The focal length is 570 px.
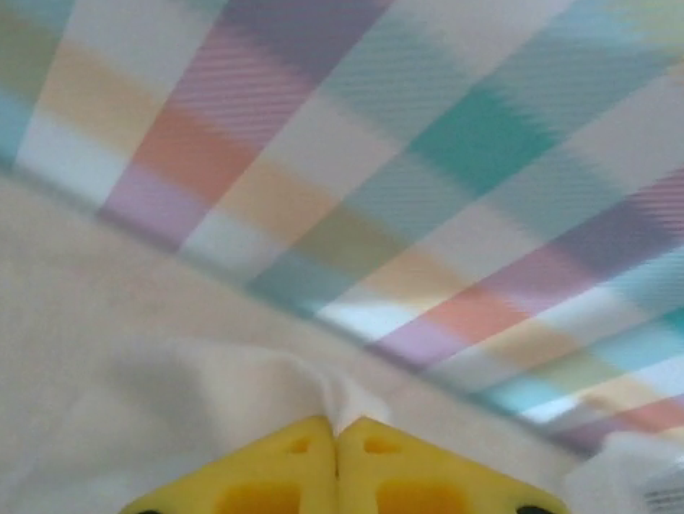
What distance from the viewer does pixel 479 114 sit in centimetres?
42.6

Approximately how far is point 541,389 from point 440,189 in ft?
1.267

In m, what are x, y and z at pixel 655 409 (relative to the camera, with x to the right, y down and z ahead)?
(0.417, 0.202, 0.762)

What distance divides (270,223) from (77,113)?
19.5 centimetres

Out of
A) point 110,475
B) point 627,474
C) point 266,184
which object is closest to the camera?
point 110,475

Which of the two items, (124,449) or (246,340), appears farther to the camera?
(246,340)

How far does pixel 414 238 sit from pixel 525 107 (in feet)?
0.564

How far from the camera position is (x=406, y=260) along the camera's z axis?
0.572m

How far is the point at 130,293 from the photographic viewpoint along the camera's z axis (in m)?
0.534

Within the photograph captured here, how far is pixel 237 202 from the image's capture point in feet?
1.744

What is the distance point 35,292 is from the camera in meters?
0.481

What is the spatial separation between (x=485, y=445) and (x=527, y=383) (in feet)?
0.314

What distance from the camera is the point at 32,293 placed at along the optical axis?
478 millimetres

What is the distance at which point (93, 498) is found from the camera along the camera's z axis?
438 mm

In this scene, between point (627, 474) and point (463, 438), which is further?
point (627, 474)

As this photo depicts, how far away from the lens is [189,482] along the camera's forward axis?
0.230ft

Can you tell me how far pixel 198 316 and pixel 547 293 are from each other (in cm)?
35.6

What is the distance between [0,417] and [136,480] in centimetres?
11.4

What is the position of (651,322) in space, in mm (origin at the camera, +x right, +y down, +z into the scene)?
(330, 70, 609)

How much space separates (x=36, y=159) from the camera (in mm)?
512

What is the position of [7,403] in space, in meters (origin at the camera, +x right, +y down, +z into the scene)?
(-0.256, 0.112, 0.432)

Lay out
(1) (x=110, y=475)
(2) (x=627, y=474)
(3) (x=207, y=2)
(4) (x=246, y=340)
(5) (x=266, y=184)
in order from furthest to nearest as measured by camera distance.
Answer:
(2) (x=627, y=474) → (4) (x=246, y=340) → (5) (x=266, y=184) → (1) (x=110, y=475) → (3) (x=207, y=2)

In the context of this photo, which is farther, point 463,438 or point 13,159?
point 463,438
